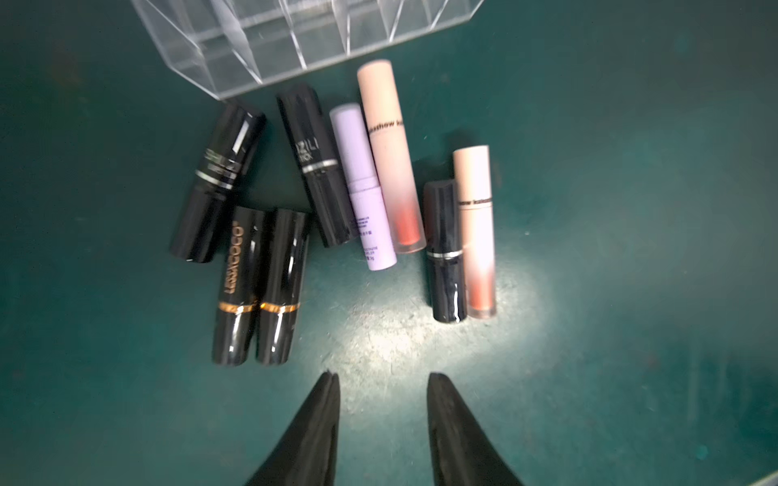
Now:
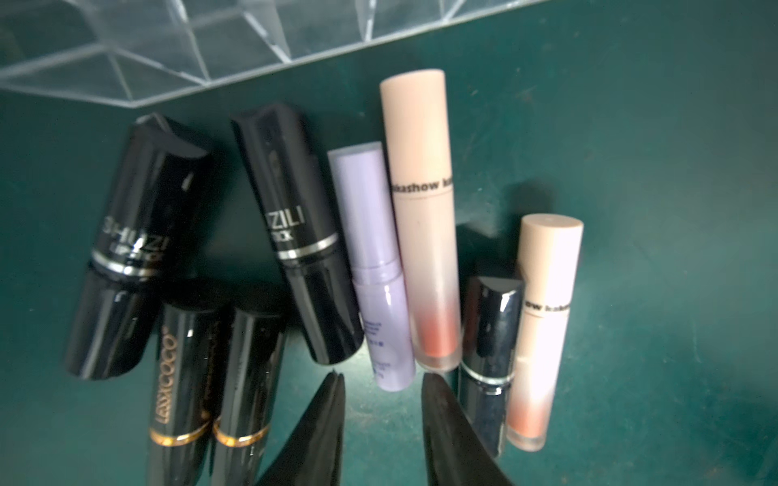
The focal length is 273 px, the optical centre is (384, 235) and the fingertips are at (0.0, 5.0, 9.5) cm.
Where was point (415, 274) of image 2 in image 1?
[387, 183]
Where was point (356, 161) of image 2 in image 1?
[345, 114]
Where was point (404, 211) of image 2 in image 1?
[376, 143]
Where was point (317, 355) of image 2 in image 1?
[328, 241]
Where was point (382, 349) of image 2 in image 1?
[371, 236]
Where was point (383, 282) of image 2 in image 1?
[367, 189]
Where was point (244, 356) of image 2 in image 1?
[284, 240]
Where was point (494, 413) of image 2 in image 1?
[453, 282]
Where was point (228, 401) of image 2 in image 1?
[273, 277]
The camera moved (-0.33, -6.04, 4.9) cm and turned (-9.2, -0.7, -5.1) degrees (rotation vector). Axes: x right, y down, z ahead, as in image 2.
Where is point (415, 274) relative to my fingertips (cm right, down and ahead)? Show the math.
Match in image 1: (387, 183)
Lens distortion: small
Corrected for the turn = (387, 183) rotated by (9.2, 0.7, 5.1) degrees = (397, 136)
Parallax in y = 136 - 274 = -138 px
Pixels from centre = 136 - 235 = -99 px
Depth = (focal length × move down - pixels from centre × move ahead) / parallax = (273 × (-6.04) - (-99) × 4.9) / (-138) = (-1648.92 - (-485.1)) / (-138) = -1163.82 / (-138) = 8.4 cm
Right of the camera = (x - centre x) × depth / focal length = (415 - 384) × 8.4 / 273 = 1.0 cm
Down from the camera = (y - centre y) × depth / focal length = (274 - 235) × 8.4 / 273 = 1.2 cm
Offset = (right, down, depth) - fingertips = (1.0, 1.2, 8.4) - (0.0, 5.0, 9.5) = (1.0, -3.8, -1.1) cm
Would the fingertips close on that exact spot? no
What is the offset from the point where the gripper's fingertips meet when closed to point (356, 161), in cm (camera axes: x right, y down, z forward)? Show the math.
Match in image 1: (345, 114)
Lens distortion: small, but non-square pixels can throw off triangulation
Depth ≈ 7.9 cm
Right of the camera = (x - centre x) × depth / focal length = (356 - 384) × 7.9 / 273 = -0.8 cm
Down from the camera = (y - centre y) × depth / focal length = (161 - 235) × 7.9 / 273 = -2.1 cm
Offset = (right, down, depth) - fingertips = (-0.8, -2.1, 7.9) - (0.0, 5.0, 9.5) = (-0.8, -7.1, -1.6) cm
Would the fingertips close on that exact spot? no
